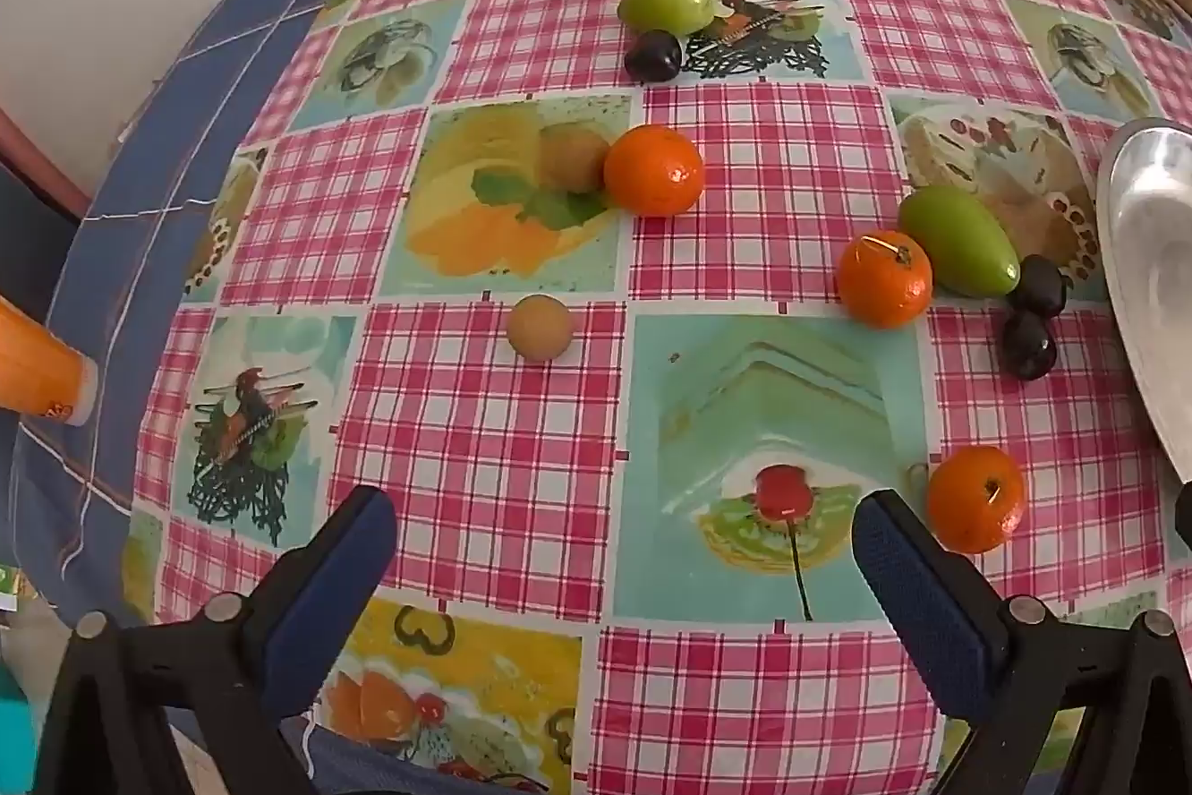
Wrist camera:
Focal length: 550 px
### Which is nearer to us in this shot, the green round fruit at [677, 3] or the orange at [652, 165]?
the orange

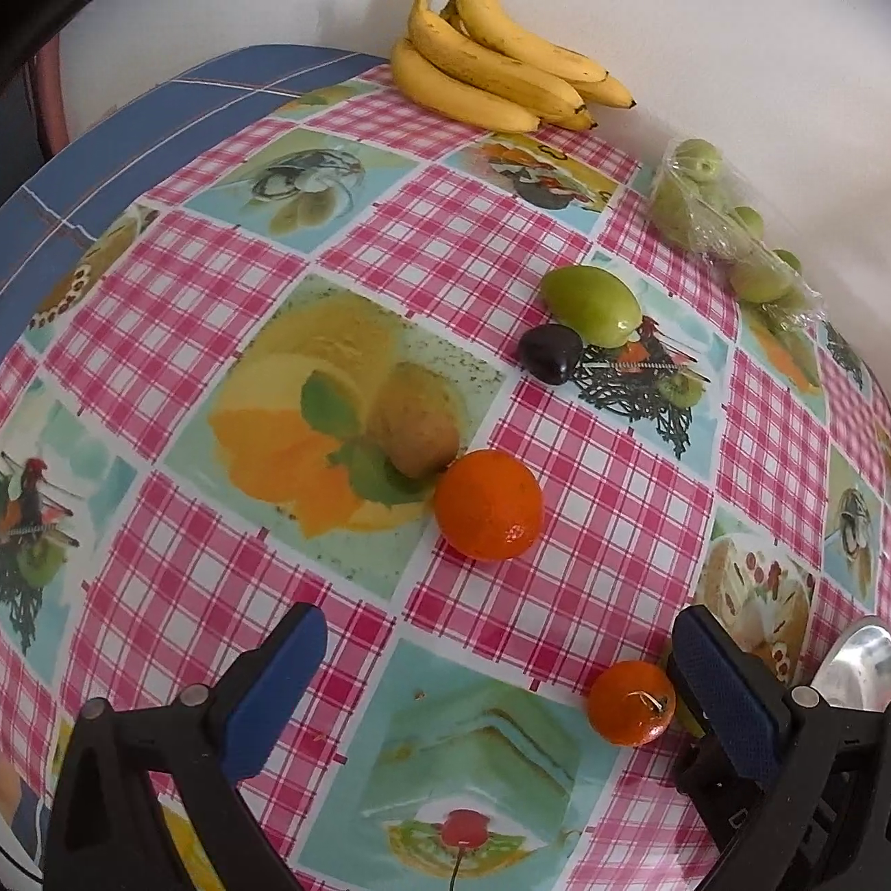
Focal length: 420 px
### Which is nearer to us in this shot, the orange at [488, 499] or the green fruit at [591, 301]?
the orange

